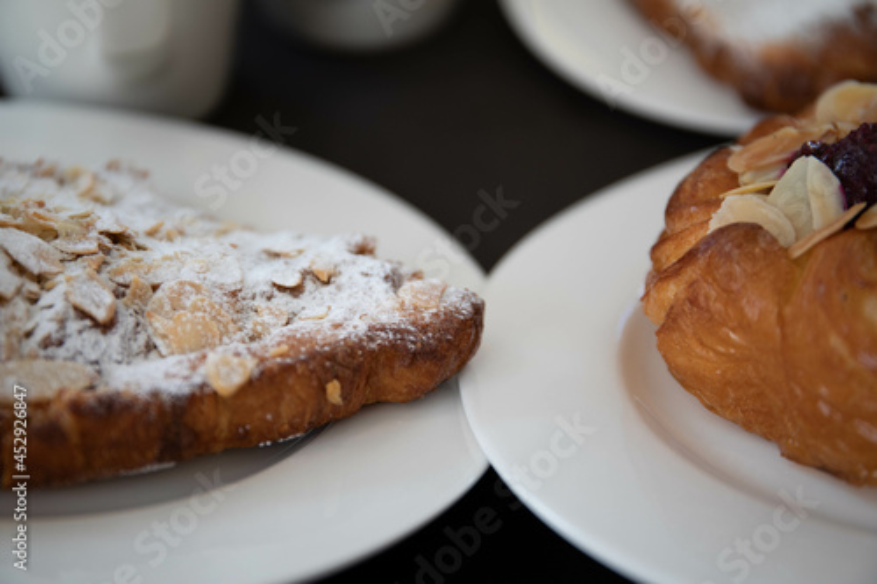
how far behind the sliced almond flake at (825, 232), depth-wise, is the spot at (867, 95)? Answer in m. around 0.040m
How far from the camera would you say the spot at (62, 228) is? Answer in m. around 0.272m
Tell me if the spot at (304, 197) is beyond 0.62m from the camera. no
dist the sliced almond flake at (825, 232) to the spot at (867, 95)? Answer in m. around 0.054m
